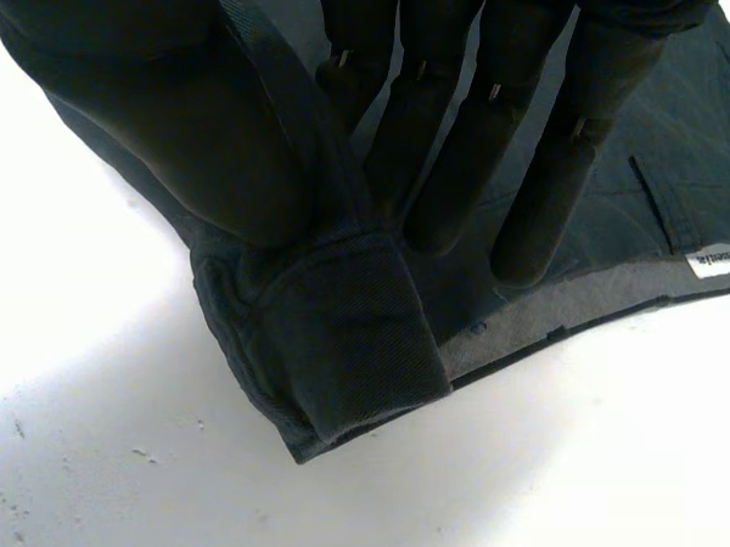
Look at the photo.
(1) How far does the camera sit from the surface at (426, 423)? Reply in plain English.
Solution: Seen from the camera, the surface at (426, 423) lies at a depth of 17.1 centimeters.
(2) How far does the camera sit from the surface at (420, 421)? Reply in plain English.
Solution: Seen from the camera, the surface at (420, 421) lies at a depth of 17.1 centimeters.
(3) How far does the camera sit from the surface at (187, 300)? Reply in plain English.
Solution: Seen from the camera, the surface at (187, 300) lies at a depth of 15.0 centimeters.
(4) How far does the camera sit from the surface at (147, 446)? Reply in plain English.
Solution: Seen from the camera, the surface at (147, 446) lies at a depth of 13.4 centimeters.
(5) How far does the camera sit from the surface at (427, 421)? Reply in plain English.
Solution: Seen from the camera, the surface at (427, 421) lies at a depth of 17.2 centimeters.
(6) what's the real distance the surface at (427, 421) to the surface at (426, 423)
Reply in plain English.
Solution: The direct distance between the surface at (427, 421) and the surface at (426, 423) works out to 0.1 centimeters.
